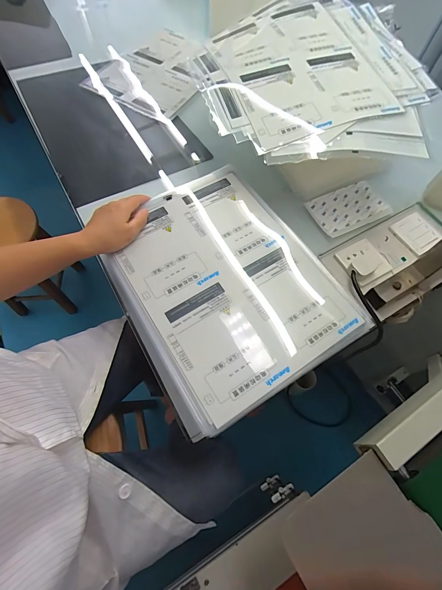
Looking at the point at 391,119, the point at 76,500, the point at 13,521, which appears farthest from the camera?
the point at 391,119

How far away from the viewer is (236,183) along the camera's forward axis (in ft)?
1.865

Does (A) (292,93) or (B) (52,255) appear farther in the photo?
(A) (292,93)

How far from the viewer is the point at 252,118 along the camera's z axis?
1.712 feet

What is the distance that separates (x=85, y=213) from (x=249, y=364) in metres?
0.516

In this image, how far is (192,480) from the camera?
20.13 inches

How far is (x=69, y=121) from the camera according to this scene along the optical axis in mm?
885

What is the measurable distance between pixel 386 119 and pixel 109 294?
141.9 centimetres

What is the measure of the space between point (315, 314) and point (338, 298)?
0.168ft

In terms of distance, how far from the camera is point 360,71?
0.564m

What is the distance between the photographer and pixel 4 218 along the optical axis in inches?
44.17

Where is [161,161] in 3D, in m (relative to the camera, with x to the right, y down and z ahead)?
(-0.339, -0.765, 1.682)

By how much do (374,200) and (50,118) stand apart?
3.145 ft

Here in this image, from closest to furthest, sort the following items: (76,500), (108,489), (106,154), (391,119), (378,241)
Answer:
(76,500), (108,489), (391,119), (378,241), (106,154)

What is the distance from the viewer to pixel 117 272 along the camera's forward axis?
495 mm

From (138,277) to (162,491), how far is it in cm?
36.0

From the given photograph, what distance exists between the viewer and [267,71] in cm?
55.3

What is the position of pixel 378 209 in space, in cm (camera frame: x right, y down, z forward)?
(35.0, -19.0, 65.3)

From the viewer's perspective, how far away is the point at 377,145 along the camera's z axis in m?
0.495

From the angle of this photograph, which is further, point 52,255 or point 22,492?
point 52,255

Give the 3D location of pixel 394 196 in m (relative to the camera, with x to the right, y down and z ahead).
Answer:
(0.414, -0.235, 0.702)

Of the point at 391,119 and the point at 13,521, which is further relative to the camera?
the point at 391,119

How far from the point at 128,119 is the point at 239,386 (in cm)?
223.8
